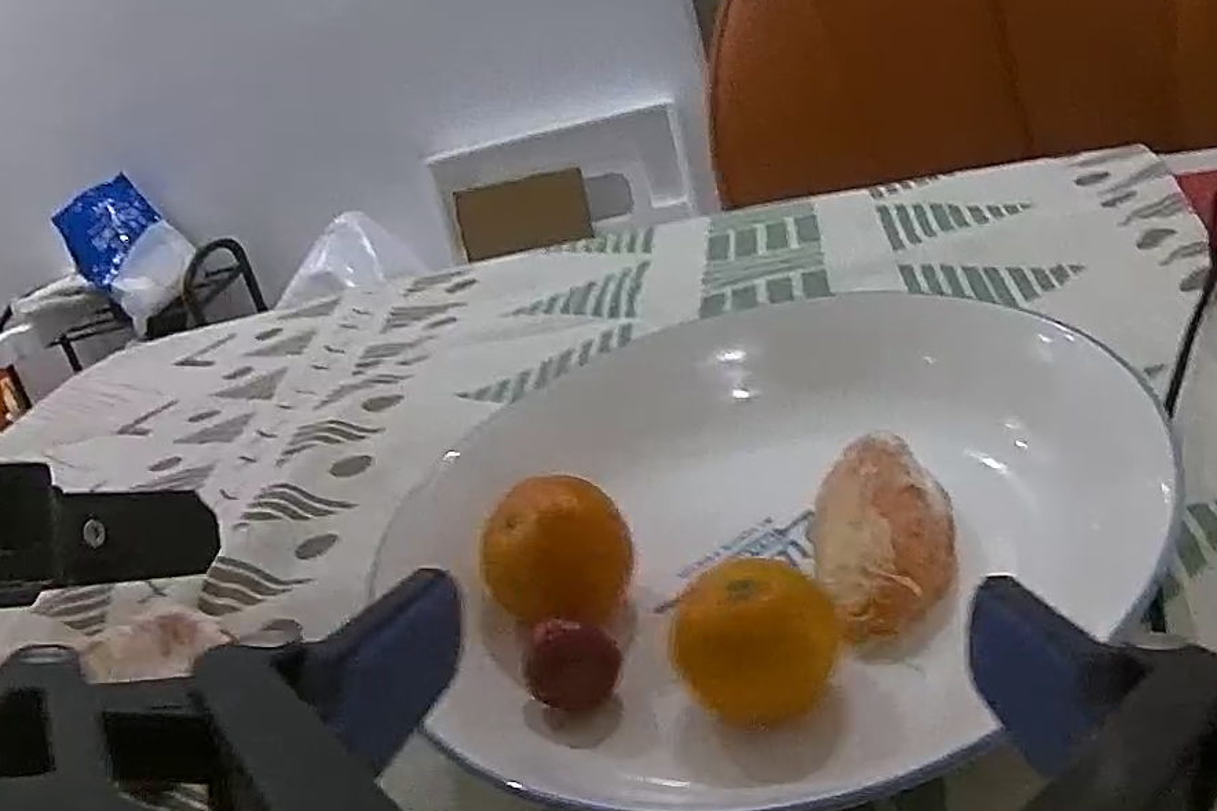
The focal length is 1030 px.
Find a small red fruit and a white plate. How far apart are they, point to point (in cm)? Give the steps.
Small red fruit: at (572, 661), depth: about 23.1 cm
White plate: at (1078, 397), depth: about 26.5 cm
Difference across the image: about 14.4 cm
Depth difference = 26.5 - 23.1 = 3.4 cm
Total distance = sqrt(difference across the image^2 + depth difference^2) = sqrt(14.4^2 + 3.4^2) = 14.8 cm
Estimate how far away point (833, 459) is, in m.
0.309
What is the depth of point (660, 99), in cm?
172.9
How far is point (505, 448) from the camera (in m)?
0.311
